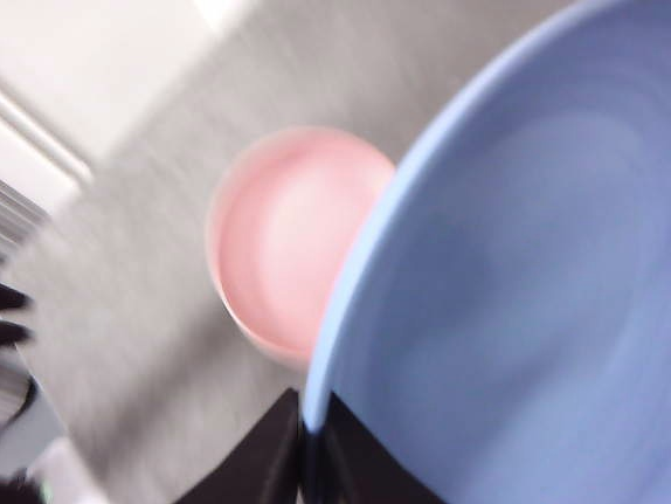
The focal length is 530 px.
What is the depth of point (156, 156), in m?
0.788
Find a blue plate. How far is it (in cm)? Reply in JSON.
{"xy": [496, 338], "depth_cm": 15.8}
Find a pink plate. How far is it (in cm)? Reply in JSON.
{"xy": [295, 198], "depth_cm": 48.9}
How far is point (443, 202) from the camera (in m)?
0.133
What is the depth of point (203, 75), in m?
0.833
